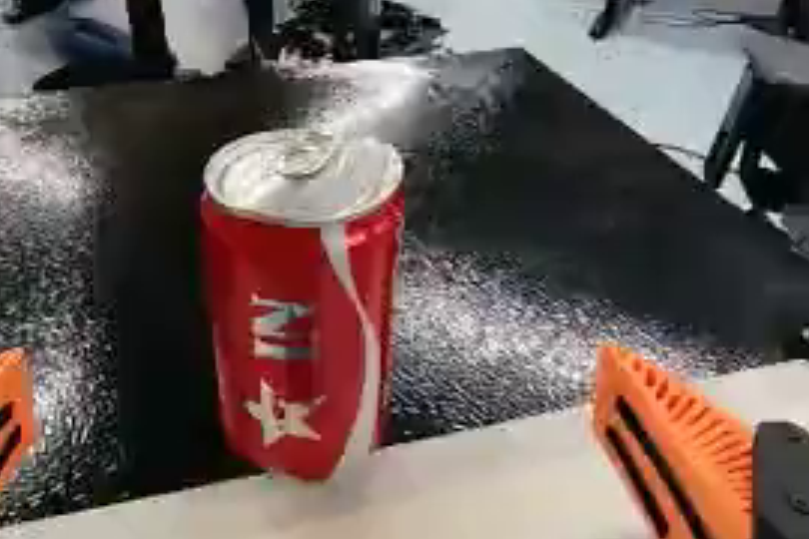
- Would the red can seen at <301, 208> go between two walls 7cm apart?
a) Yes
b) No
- a)
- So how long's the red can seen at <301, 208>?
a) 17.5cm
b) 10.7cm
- b)
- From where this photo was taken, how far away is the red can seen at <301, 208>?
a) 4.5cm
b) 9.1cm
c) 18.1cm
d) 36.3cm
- c)
